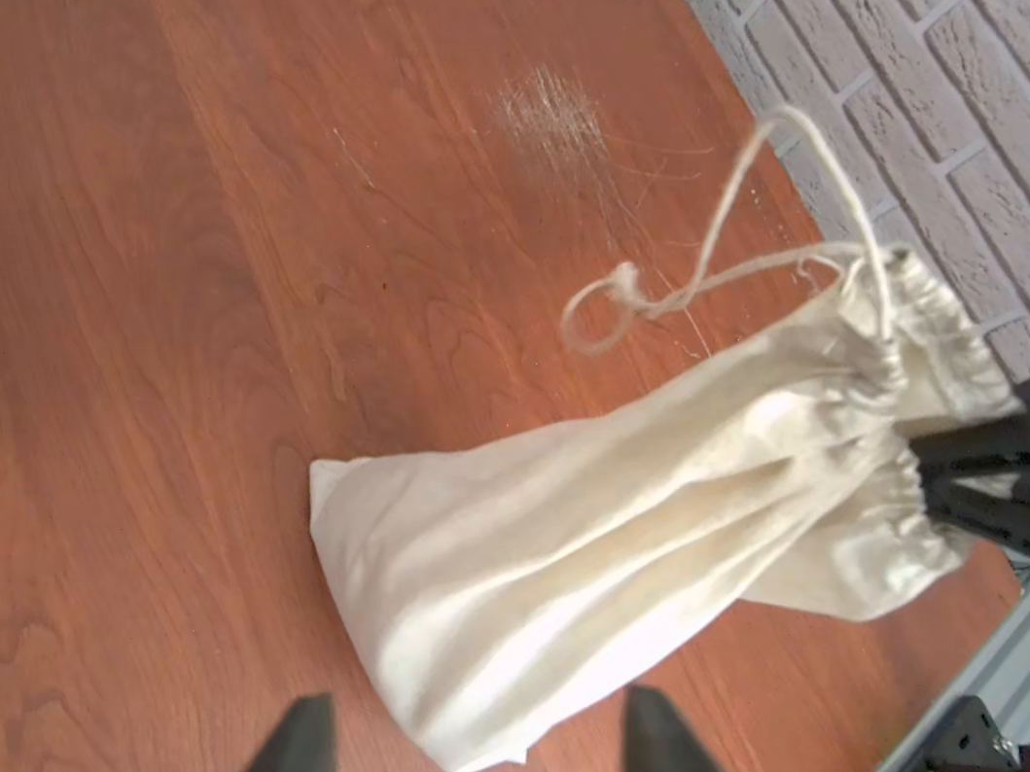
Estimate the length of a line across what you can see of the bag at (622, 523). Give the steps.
Real size ≈ 20.4 cm
Endpoints: (386, 704), (941, 282)
Apparent size = √((941 − 386)² + (704 − 282)²) = 697 px
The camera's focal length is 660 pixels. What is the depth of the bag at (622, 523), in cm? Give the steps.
Distance = focal length × real size / apparent size = 660 × 20.4 / 697 = 19.3 cm
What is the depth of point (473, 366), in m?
0.453
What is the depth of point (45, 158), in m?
0.385
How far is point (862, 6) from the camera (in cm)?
66.3
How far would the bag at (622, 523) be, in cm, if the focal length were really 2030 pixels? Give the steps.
Distance = focal length × real size / apparent size = 2030 × 20.4 / 697 = 59.4 cm
